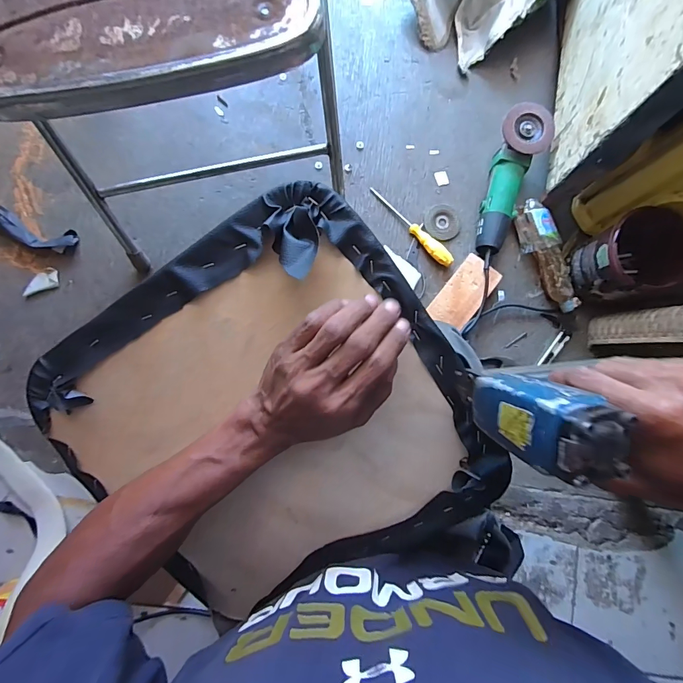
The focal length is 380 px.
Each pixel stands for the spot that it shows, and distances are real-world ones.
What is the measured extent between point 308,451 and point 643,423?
0.261m

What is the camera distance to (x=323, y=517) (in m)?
0.385

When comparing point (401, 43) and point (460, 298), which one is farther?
point (401, 43)

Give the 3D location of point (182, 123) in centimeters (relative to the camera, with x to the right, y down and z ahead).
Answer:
(-32.6, -44.9, 78.4)

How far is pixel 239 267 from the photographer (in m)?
0.333

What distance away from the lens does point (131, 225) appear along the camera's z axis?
767mm

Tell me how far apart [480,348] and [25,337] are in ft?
2.815

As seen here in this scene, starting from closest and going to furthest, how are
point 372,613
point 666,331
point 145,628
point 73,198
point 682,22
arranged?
1. point 372,613
2. point 682,22
3. point 666,331
4. point 145,628
5. point 73,198

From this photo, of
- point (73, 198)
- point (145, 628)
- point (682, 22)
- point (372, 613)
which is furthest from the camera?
point (73, 198)

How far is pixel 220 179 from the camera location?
76.8 centimetres

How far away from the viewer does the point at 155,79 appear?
357 mm

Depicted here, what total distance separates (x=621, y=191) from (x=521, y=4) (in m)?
0.421

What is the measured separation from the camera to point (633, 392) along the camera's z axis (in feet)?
0.755

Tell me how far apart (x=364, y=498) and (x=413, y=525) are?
62mm

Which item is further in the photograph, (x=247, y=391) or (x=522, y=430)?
(x=247, y=391)

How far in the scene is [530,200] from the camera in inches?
29.00

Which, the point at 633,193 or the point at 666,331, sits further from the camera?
the point at 633,193

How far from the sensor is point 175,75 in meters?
0.359

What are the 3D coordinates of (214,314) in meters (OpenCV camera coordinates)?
(-0.115, -0.025, 0.345)

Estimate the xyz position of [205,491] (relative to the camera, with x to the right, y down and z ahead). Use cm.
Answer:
(-11.4, 12.5, 31.9)

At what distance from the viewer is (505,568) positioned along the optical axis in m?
0.482

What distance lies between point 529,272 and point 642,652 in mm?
737

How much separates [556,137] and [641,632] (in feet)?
3.071
